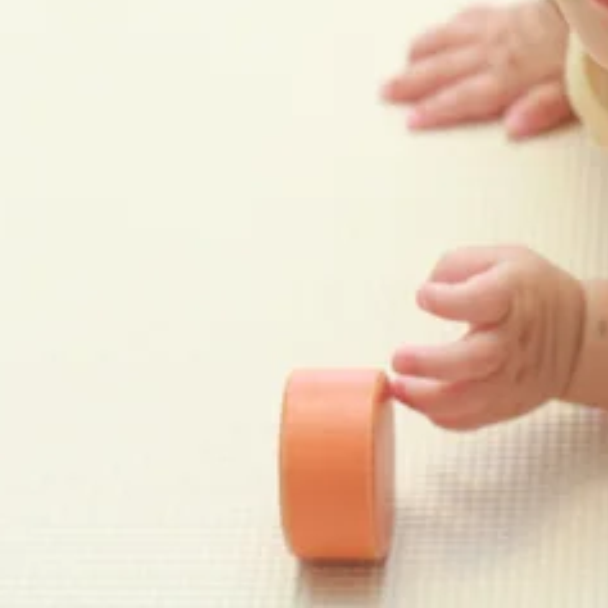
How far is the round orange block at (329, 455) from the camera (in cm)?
96.1
